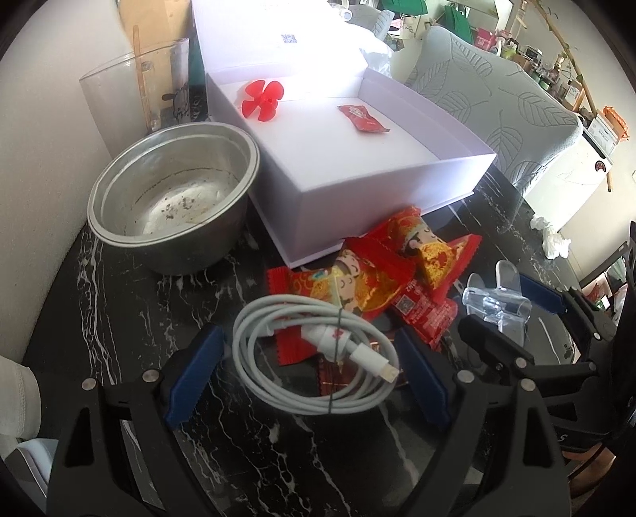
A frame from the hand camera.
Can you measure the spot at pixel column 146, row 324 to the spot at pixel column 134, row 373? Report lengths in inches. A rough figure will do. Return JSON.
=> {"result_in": 1}
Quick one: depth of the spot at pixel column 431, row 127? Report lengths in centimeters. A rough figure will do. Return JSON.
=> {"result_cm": 23}
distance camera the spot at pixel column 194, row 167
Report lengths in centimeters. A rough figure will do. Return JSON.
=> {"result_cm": 15}
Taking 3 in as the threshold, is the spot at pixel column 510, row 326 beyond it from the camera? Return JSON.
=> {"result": true}
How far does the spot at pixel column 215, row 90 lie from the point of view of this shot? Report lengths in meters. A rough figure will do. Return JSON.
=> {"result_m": 0.17}
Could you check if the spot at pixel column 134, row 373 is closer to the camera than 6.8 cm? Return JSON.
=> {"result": false}
